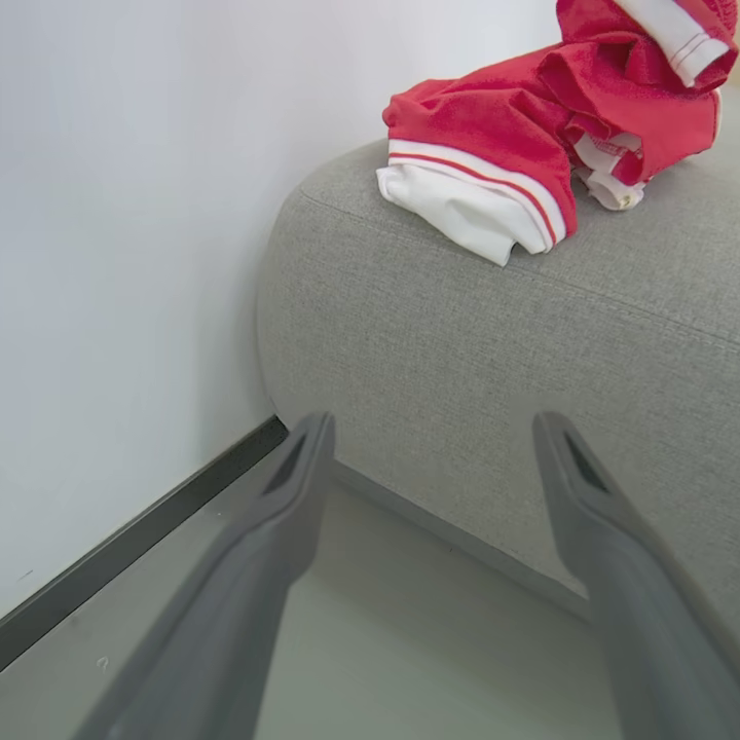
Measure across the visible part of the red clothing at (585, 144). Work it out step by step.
Physical size ~ 11.2 cm
Edge pixels: (532, 53), (624, 210)
Size in pixels = sqrt((624 - 532)**2 + (210 - 53)**2) = 182 px
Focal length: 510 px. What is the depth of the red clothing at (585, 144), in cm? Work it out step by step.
Distance = focal length * physical size / size in pixels = 510 * 11.2 / 182 = 31.4 cm
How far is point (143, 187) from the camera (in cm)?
34.8
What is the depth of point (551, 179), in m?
0.286
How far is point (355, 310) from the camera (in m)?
0.349
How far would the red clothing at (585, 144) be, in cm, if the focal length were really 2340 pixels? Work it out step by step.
Distance = focal length * physical size / size in pixels = 2340 * 11.2 / 182 = 144.0 cm
